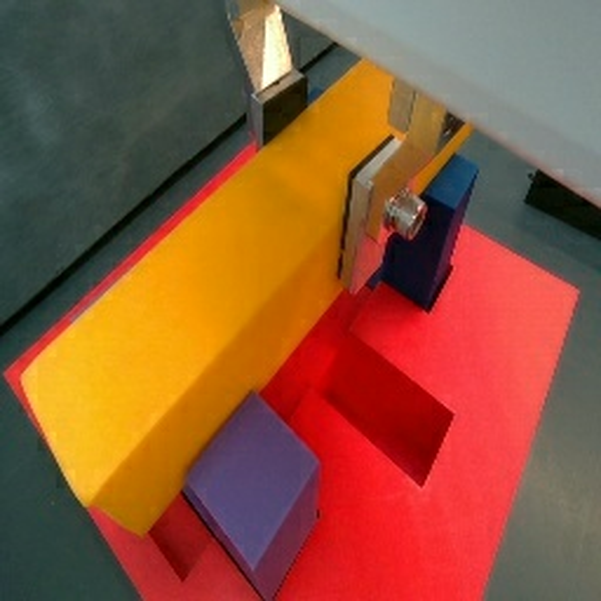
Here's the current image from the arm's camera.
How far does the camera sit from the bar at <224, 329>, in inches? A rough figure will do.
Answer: Approx. 4 in
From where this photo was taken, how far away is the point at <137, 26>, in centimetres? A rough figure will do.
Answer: Approx. 34 cm
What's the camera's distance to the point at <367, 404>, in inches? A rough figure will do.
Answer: Approx. 9 in
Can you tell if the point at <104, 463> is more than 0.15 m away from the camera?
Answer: No
